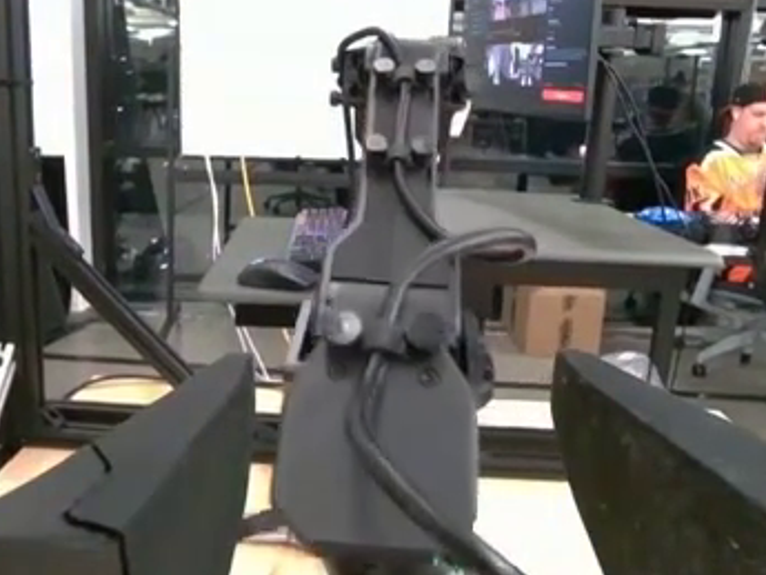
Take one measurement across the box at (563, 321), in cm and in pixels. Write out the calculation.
Actual span ≈ 41.4 cm
Edge pixels: (511, 321), (602, 321)
Span in the image = 602 − 511 = 91 px
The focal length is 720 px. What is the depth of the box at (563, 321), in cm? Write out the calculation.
Depth = focal length × actual span / span in the image = 720 × 41.4 / 91 = 327.6 cm
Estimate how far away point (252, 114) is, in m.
3.31
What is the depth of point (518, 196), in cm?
166.1
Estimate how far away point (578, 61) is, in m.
1.09
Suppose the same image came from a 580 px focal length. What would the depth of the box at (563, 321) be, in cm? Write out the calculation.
Depth = focal length × actual span / span in the image = 580 × 41.4 / 91 = 263.9 cm
